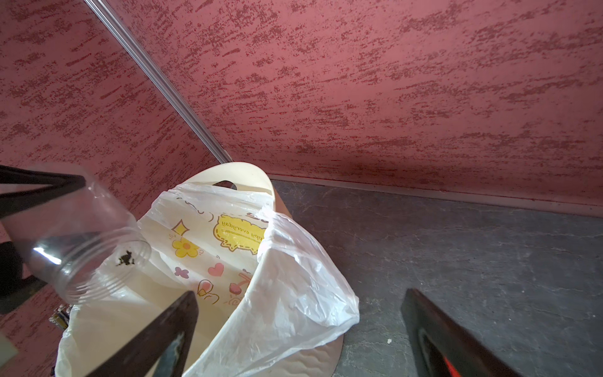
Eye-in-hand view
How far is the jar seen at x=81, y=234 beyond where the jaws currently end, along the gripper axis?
3 in
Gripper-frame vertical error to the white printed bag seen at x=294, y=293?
down: 3 in
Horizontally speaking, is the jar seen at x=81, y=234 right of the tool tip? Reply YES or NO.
NO
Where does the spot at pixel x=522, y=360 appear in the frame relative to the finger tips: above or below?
below
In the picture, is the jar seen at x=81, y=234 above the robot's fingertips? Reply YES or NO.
YES
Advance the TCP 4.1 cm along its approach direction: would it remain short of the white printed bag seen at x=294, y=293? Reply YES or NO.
YES
